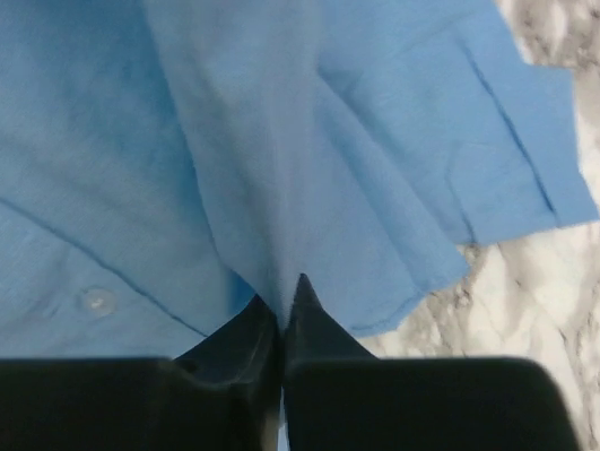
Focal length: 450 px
Query: Which object, the point at (516,172) or the button located at (94,300), has more distance to the camera? Tell me briefly.
Result: Farther: the point at (516,172)
Query: At what distance from the camera does the point at (366,14) appear? Tell me briefly.
Result: Roughly 21.4 centimeters.
Query: From the camera's point of view, is the point at (311,139) or the point at (581,66) farther away? Tell me briefly.
Result: The point at (581,66), by depth.
Query: Would the point at (585,374) be more than 60 centimeters from the camera in this shot? Return a boolean.
Result: false
Query: Is the point at (449,104) more than 10 centimeters from where the picture was taken? Return a boolean.
Result: true
Query: Camera distance of the point at (410,7)? Answer in a sentence.
Result: It's roughly 21.9 centimeters from the lens.
